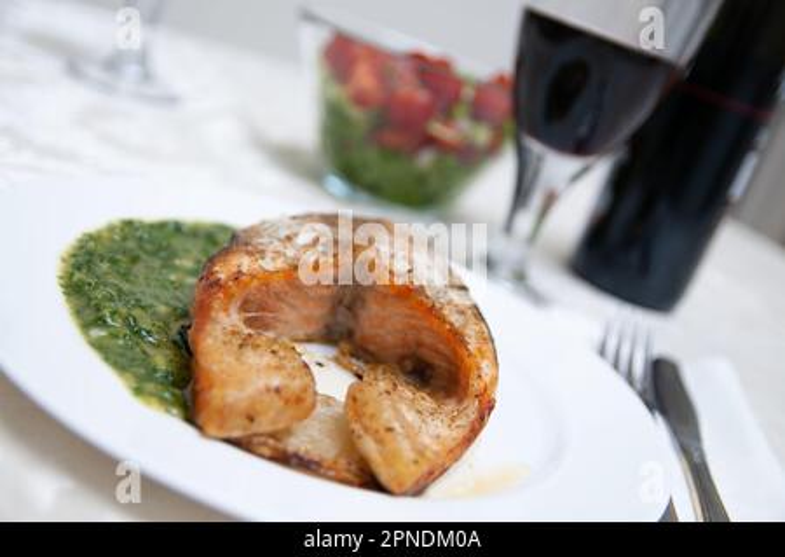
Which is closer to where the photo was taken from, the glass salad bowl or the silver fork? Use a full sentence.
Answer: Of the silver fork and the glass salad bowl, the one nearer the lens is the silver fork.
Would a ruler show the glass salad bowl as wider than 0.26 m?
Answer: no
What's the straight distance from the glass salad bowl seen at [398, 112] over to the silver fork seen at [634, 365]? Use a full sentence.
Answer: As the crow flies, the glass salad bowl seen at [398, 112] to the silver fork seen at [634, 365] is 0.214 m.
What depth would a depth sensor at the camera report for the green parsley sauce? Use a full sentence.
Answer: In camera coordinates, the green parsley sauce has a depth of 0.459 m.
